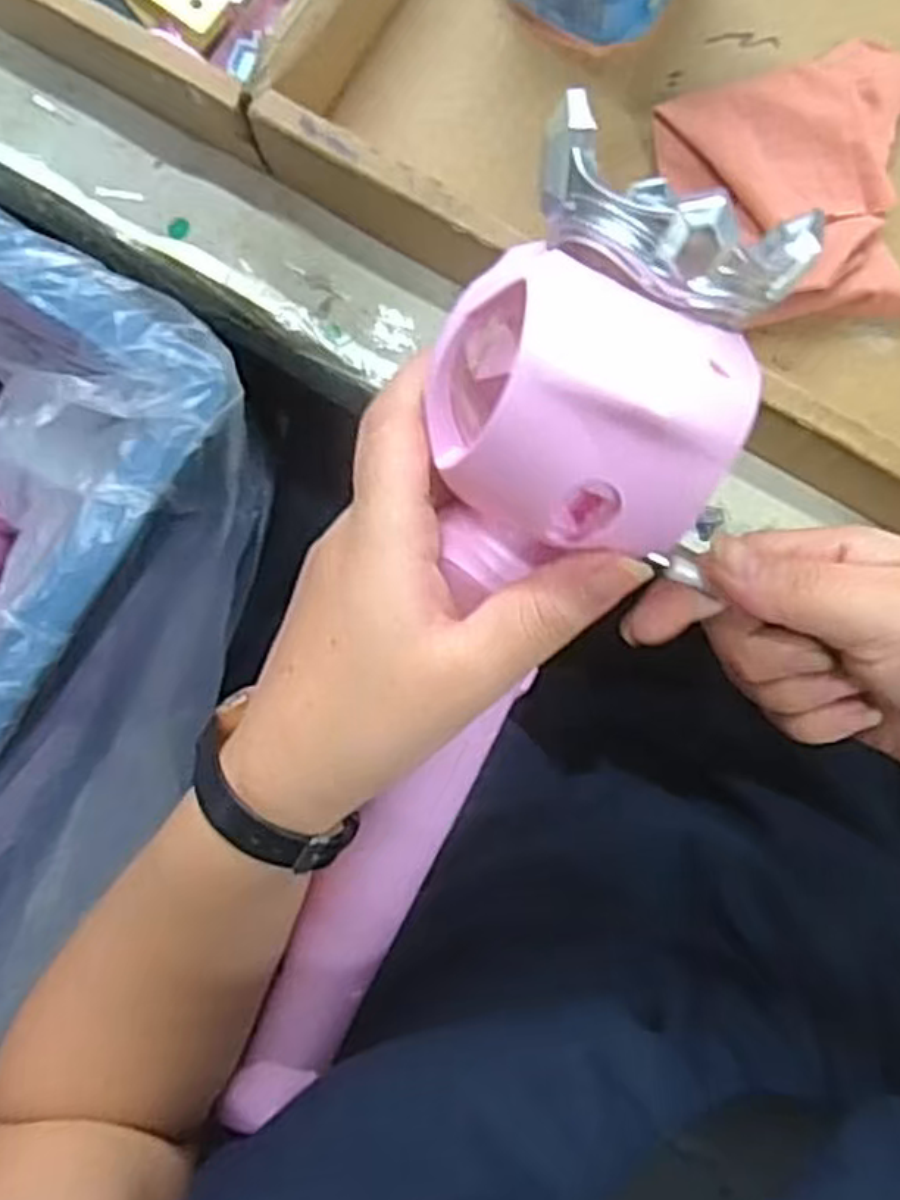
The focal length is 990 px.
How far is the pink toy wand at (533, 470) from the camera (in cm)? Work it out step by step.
Edges: (709, 190), (235, 1136)
True size ≈ 32.0 cm
Size in the image = √((709 - 235)² + (1136 - 190)²) = 1058 px
Depth = focal length × true size / size in the image = 990 × 32.0 / 1058 = 29.9 cm
